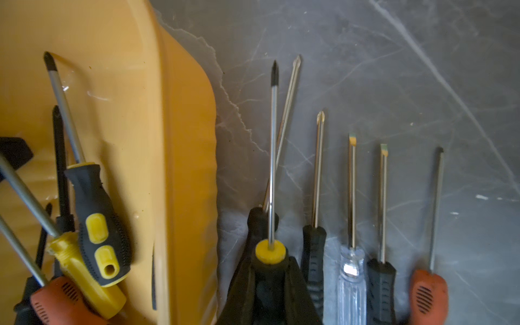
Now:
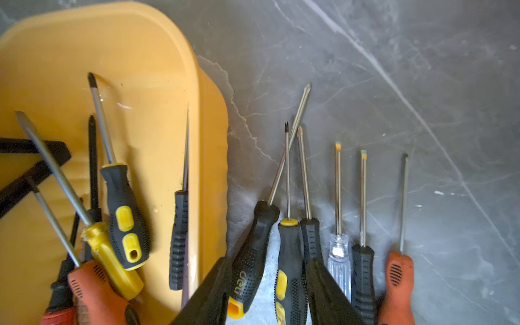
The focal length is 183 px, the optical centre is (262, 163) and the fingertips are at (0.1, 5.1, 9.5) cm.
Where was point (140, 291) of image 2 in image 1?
[122, 308]
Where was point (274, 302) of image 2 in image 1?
out of view
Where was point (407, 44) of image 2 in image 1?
[447, 3]
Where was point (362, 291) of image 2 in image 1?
[380, 318]
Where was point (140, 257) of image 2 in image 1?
[118, 272]
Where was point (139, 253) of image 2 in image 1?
[116, 268]
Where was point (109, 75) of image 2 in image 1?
[73, 55]
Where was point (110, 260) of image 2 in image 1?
[83, 276]
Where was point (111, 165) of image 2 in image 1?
[78, 165]
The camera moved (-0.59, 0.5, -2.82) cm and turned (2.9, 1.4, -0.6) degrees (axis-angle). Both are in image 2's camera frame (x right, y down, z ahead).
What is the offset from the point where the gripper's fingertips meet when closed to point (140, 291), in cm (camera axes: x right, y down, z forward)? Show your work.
In image 1: (122, 308)
Lens distortion: small
Corrected for the turn = (122, 308) rotated by (-2.9, -1.4, 0.6) degrees = (107, 325)
Shift in y = 325 − 291 = 34 px
Pixels from centre = 325 − 163 = 162 px
Depth = (focal length × move down − pixels from centre × move ahead) / shift = (183 × 0.5 − 162 × (-2.82)) / 34 = (91.5 − (-456.84)) / 34 = 548.34 / 34 = 16.1 cm
Right of the camera ≈ -10.8 cm
Down from the camera ≈ 10.6 cm
From the fingertips = (right, down, depth) − fingertips = (-10.8, 10.6, 16.1) − (0.1, 5.1, 9.5) = (-10.9, 5.5, 6.6) cm
Between the fingers? no
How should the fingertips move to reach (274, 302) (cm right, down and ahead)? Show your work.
In image 1: out of view, so can't triangulate
Depth ≈ 14.7 cm
Right of the camera ≈ 1.0 cm
Down from the camera ≈ 10.5 cm
From the fingertips = (right, down, depth) − fingertips = (1.0, 10.5, 14.7) − (0.1, 5.1, 9.5) = (0.9, 5.4, 5.2) cm
Between the fingers? no
